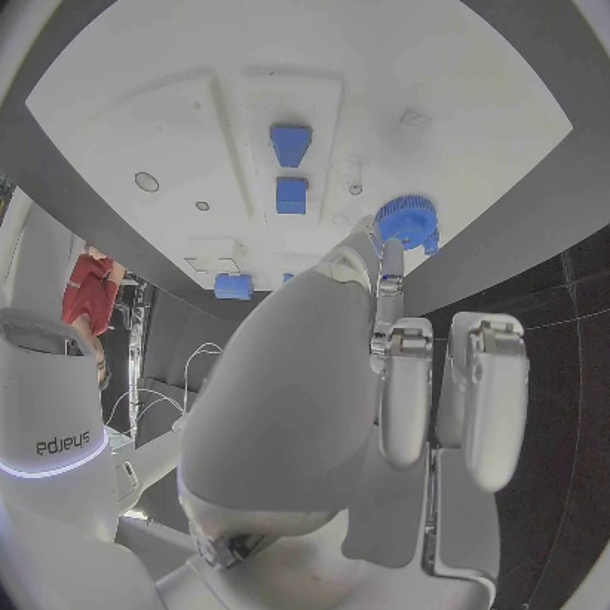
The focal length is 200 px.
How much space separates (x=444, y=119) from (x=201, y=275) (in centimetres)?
37.7

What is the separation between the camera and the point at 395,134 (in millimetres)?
101

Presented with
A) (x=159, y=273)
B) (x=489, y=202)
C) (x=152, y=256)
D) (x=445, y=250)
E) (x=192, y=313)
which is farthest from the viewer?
(x=192, y=313)

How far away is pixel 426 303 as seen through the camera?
42.2cm

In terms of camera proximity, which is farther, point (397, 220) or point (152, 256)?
point (152, 256)

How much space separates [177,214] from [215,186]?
0.215 feet

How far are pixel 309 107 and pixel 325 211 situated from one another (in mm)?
94

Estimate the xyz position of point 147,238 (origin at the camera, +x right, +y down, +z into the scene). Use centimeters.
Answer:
(-20.8, -6.8, 21.5)

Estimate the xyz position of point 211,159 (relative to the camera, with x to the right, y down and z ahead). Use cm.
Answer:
(-6.5, -7.8, 11.5)

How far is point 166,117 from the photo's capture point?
83 millimetres

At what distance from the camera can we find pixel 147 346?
3.591 ft

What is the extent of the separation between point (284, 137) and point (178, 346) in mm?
1296

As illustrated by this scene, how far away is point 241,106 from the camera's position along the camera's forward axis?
0.091 m

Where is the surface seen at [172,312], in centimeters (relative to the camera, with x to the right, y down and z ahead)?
(-83.1, 4.0, 111.7)

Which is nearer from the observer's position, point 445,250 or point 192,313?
point 445,250

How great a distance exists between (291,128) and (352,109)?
0.118 ft

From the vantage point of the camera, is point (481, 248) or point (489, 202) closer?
point (489, 202)

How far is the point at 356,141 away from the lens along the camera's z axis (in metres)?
0.110

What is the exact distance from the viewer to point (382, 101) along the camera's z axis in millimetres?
84

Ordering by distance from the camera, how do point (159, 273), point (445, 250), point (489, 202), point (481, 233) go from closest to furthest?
1. point (489, 202)
2. point (481, 233)
3. point (445, 250)
4. point (159, 273)

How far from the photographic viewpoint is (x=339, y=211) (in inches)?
6.94

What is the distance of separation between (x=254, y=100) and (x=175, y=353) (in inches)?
51.83

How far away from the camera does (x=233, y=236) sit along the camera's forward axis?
0.220m
